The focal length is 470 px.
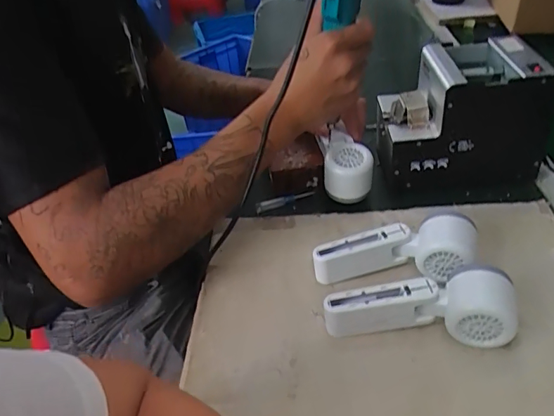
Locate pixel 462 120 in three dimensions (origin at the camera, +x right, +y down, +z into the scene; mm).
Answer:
(212, -100, 534)

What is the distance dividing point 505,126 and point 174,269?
0.48m

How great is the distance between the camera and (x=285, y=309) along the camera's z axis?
1.533 ft

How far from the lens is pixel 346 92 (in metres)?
0.49

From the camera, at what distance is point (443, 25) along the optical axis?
1.04 m

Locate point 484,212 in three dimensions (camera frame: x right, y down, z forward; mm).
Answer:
(239, 5, 541)

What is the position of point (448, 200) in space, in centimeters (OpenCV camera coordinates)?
(21.6, -0.9, 59.2)

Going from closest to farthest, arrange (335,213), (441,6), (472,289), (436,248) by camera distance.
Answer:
(472,289)
(436,248)
(335,213)
(441,6)

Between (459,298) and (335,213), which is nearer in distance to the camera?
(459,298)

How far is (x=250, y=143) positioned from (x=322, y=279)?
0.521 feet

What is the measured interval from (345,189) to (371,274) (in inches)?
4.41

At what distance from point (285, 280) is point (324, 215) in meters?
0.12

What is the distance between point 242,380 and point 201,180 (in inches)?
7.41

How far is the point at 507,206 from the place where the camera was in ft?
1.83

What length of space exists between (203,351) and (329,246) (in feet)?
0.53

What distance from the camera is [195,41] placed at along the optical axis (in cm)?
239.8

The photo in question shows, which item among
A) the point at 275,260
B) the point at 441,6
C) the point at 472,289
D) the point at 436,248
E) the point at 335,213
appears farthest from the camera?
the point at 441,6

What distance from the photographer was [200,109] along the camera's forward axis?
774 millimetres

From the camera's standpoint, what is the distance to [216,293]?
1.619 feet

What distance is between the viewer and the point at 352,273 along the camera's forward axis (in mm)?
490

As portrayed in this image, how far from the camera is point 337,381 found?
407 mm

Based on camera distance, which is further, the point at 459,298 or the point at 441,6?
the point at 441,6

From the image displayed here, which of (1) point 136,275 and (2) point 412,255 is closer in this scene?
(1) point 136,275
